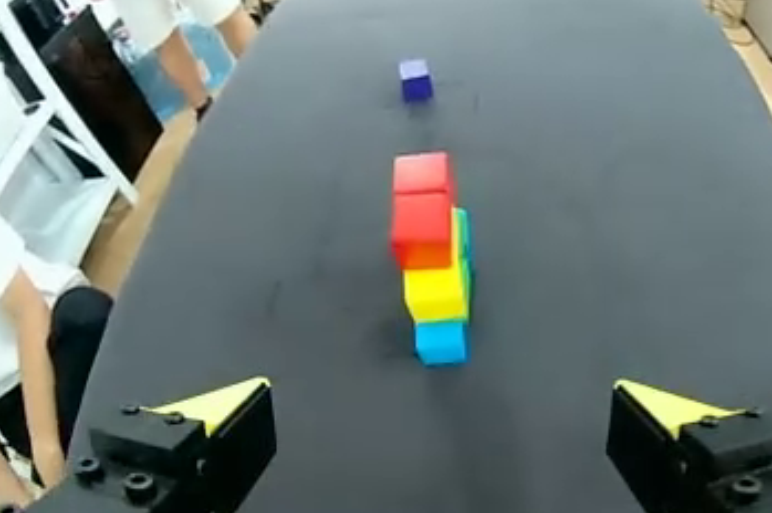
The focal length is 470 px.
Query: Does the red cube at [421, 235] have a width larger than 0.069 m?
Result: no
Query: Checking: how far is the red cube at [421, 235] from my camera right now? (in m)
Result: 0.243 m
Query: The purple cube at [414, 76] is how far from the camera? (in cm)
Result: 47.2 cm
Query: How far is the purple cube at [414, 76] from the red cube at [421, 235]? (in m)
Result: 0.278 m
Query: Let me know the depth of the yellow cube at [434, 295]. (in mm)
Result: 256 mm
